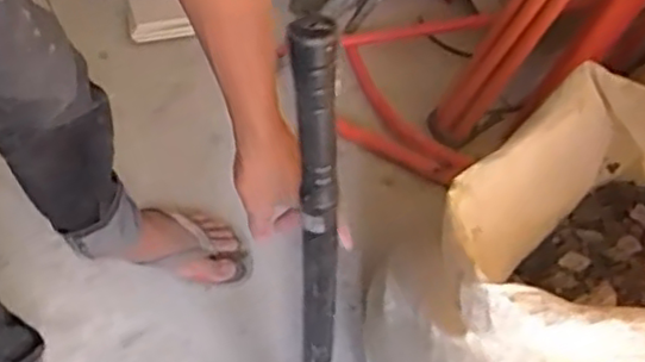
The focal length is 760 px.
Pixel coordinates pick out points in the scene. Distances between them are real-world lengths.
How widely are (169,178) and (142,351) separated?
31.0cm

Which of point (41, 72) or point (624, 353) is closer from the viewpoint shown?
point (624, 353)

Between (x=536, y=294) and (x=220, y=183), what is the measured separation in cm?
69.8

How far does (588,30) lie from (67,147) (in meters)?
0.708

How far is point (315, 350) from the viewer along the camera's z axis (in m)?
0.662

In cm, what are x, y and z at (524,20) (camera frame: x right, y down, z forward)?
(26.6, -21.5, 106.0)

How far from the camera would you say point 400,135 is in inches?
46.02

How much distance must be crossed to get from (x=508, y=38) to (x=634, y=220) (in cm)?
42.4

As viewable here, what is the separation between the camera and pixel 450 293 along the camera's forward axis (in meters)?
0.559

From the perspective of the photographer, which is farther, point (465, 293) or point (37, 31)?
point (37, 31)

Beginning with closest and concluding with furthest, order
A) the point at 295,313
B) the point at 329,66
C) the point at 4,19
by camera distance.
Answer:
the point at 329,66 → the point at 4,19 → the point at 295,313

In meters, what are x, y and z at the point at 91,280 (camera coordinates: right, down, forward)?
(-0.320, 0.138, 1.016)

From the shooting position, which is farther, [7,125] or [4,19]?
[7,125]

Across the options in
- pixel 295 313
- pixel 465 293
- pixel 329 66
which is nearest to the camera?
pixel 329 66

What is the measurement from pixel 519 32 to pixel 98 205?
0.605 m

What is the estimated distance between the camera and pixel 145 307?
100.1 centimetres

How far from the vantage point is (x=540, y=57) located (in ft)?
3.835

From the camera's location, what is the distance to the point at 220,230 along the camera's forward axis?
1044 millimetres

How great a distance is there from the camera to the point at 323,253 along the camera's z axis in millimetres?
590

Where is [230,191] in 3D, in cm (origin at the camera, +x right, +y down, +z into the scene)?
(-14.0, 1.5, 113.2)

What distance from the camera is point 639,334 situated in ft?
1.624

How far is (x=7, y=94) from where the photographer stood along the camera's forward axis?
2.163ft

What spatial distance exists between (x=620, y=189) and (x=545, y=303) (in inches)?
13.47
